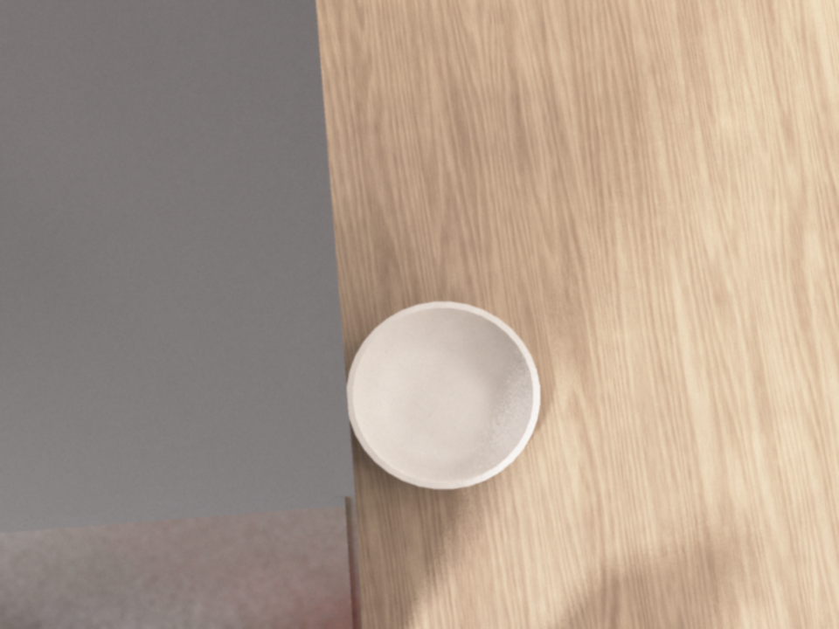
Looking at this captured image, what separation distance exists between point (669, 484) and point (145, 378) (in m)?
0.522

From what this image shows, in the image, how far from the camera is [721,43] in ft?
6.231

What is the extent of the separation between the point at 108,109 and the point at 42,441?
0.128 m

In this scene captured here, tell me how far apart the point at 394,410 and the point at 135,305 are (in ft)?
1.568

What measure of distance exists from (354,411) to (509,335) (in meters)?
0.084

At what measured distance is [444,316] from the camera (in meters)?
1.840

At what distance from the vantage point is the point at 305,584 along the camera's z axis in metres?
1.491

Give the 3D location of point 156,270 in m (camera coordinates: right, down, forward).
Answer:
(-0.096, -0.016, 1.381)

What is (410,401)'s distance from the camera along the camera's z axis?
184.5 centimetres

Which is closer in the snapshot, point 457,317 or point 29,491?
point 29,491

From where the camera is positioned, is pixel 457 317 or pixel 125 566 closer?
pixel 125 566

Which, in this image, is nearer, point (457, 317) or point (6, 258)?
point (6, 258)

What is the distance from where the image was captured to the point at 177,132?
139.5 cm

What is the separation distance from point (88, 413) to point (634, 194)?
567 millimetres

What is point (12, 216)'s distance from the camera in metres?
1.386

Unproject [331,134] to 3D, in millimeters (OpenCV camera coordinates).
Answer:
(-44, -89, 1885)

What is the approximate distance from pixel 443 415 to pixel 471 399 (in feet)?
0.052

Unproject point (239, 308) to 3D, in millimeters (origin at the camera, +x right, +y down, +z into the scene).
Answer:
(-65, -2, 1378)

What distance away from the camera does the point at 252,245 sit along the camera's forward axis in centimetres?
138.4

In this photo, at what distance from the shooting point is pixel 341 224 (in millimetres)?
1873

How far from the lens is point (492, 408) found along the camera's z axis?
6.052ft
